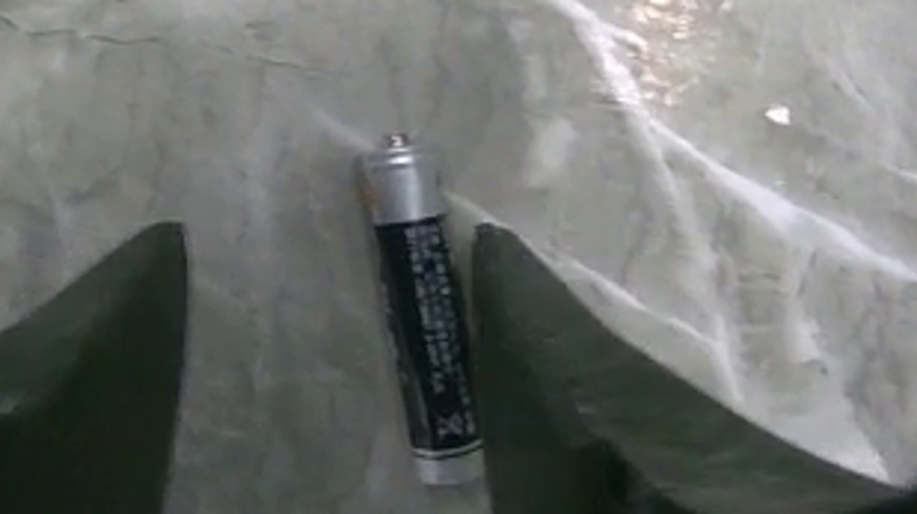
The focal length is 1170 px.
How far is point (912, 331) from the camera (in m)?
0.15
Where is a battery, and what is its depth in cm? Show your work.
Location: (422, 307)
Endpoints: (391, 134), (456, 482)
Size in pixels = √((456 - 391)² + (482 - 134)²) = 354 px
True size ≈ 4.6 cm
Depth = focal length · true size / size in pixels = 1170 · 4.6 / 354 = 15.2 cm
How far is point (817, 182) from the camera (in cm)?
14.8
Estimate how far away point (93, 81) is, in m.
0.16
